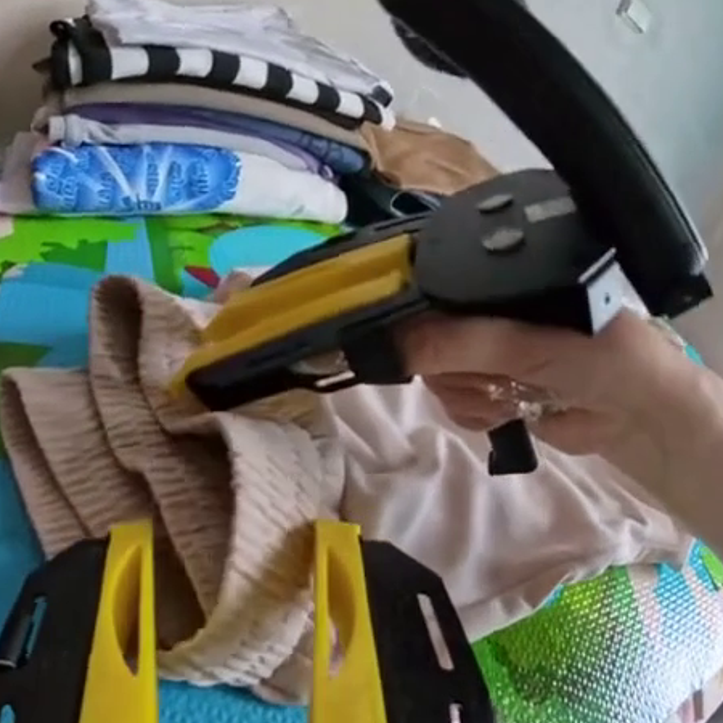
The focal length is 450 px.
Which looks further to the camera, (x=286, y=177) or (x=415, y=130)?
(x=415, y=130)

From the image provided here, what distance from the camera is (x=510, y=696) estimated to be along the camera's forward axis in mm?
216

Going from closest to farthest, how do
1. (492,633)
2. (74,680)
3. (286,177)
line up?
(74,680)
(492,633)
(286,177)

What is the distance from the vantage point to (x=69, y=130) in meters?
0.435

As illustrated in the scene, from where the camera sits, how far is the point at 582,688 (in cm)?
23.9

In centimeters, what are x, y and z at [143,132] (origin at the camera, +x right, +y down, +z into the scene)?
(-23.4, -29.4, 49.0)

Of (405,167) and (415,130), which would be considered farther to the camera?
(415,130)

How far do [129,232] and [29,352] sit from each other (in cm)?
25.6

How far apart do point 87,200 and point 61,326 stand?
0.225 meters

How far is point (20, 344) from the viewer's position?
0.277m

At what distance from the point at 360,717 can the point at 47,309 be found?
0.384 metres

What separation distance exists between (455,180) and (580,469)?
52.4 centimetres

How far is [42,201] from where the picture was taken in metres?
0.426

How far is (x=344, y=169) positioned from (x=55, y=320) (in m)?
0.484

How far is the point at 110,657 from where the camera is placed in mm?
58

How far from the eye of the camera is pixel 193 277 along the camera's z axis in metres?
0.440

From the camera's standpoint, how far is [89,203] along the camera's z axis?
0.456 metres

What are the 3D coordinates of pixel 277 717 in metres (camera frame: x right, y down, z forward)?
(-0.031, 0.158, 0.159)

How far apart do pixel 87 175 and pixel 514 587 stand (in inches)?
22.30

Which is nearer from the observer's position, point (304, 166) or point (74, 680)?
point (74, 680)

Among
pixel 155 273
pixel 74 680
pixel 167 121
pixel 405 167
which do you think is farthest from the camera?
pixel 405 167

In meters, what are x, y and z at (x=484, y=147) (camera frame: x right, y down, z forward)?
(0.319, -0.540, 1.109)

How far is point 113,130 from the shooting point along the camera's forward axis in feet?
1.532
